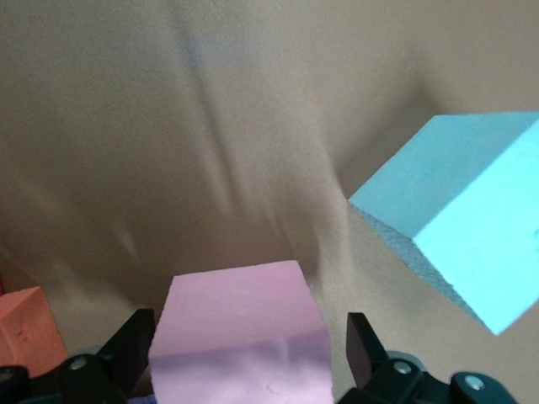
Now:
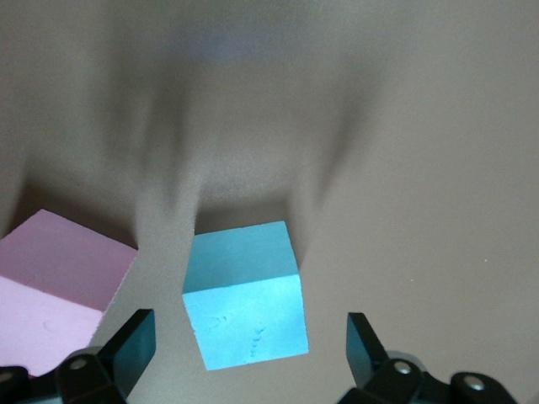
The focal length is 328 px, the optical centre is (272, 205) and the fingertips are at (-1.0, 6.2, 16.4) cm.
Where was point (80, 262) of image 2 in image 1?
[253, 297]
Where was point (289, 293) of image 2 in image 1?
out of view
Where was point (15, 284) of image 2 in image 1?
[210, 353]
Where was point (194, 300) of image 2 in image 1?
[432, 239]
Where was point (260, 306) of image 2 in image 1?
[520, 194]
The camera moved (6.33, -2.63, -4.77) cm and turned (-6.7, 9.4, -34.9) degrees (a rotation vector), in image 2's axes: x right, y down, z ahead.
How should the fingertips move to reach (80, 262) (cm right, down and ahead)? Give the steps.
In image 1: (253, 297)
Lens distortion: small
Without the rotation = (253, 297) rotated by (6.7, -9.4, 34.9) degrees = (163, 218)
Shift in x = 163 - 80 = 83 px
Pixels from centre = 163 - 272 = -109 px
Depth = (focal length * move right - pixels from centre * move ahead) / shift = (328 * 6.33 - (-109) * (-4.77)) / 83 = (2076.24 - 519.93) / 83 = 1556.31 / 83 = 18.8 cm
Right of the camera = (x - centre x) * depth / focal length = (80 - 272) * 18.8 / 328 = -11.0 cm
Down from the camera = (y - centre y) * depth / focal length = (262 - 205) * 18.8 / 328 = 3.3 cm
Offset = (right, down, depth) - fingertips = (-11.0, 3.3, 18.8) - (-1.0, 6.2, 16.4) = (-10.0, -2.9, 2.4) cm
Between the fingers? no
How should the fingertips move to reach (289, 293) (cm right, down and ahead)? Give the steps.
In image 1: out of view, so can't triangulate
Depth by eye ~ 16.9 cm
Right of the camera = (x - centre x) * depth / focal length = (289 - 272) * 16.9 / 328 = 0.9 cm
Down from the camera = (y - centre y) * depth / focal length = (293 - 205) * 16.9 / 328 = 4.5 cm
Offset = (right, down, depth) - fingertips = (0.9, 4.5, 16.9) - (-1.0, 6.2, 16.4) = (1.9, -1.7, 0.5) cm
Between the fingers? maybe
